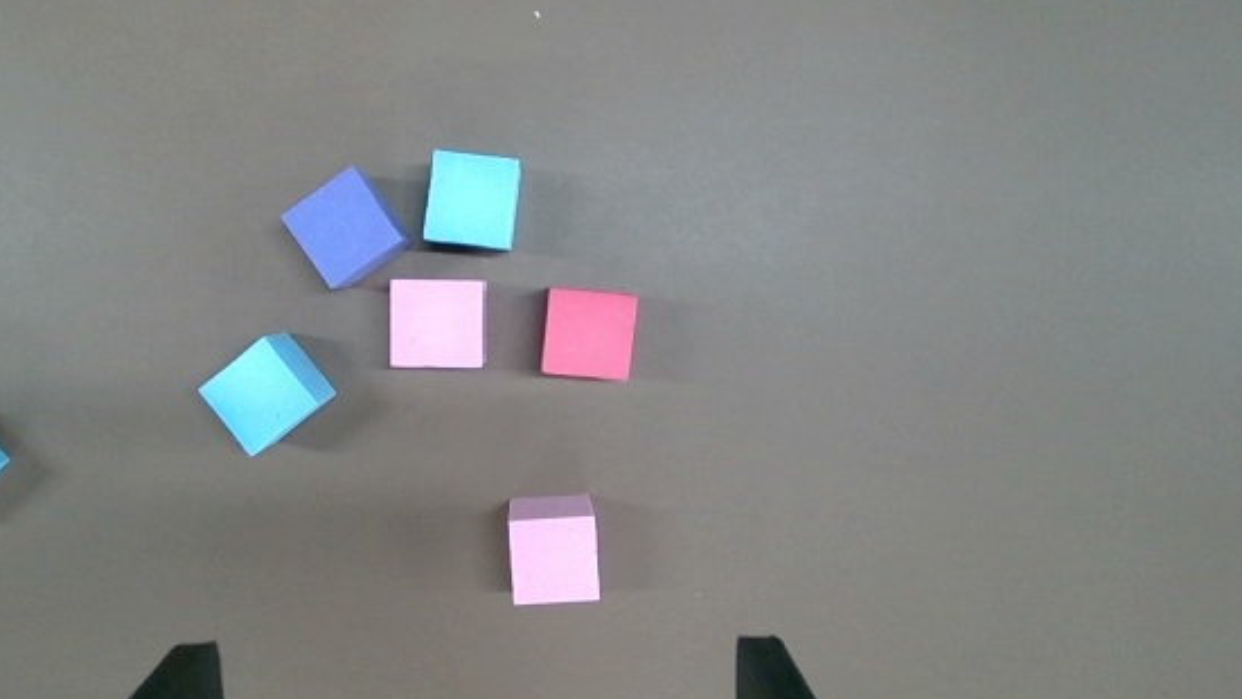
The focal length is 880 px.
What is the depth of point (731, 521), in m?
0.662
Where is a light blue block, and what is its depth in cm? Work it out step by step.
Location: (474, 188)
Edges: (428, 194), (517, 205)
Span in pixels = sqrt((517 - 428)^2 + (205 - 194)^2) = 90 px
True span ≈ 6.1 cm
Depth = focal length * true span / span in pixels = 880 * 6.1 / 90 = 59.6 cm
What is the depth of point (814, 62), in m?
0.641
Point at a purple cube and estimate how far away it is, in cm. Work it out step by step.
Location: (343, 226)
Edges: (318, 190), (373, 268)
Span in pixels = sqrt((373 - 318)^2 + (268 - 190)^2) = 95 px
True span ≈ 6.4 cm
Depth = focal length * true span / span in pixels = 880 * 6.4 / 95 = 59.3 cm
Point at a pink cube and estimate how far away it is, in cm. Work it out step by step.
Location: (548, 526)
Edges: (550, 496), (556, 602)
Span in pixels = sqrt((556 - 550)^2 + (602 - 496)^2) = 106 px
True span ≈ 7.4 cm
Depth = focal length * true span / span in pixels = 880 * 7.4 / 106 = 61.4 cm
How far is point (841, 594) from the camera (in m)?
0.665
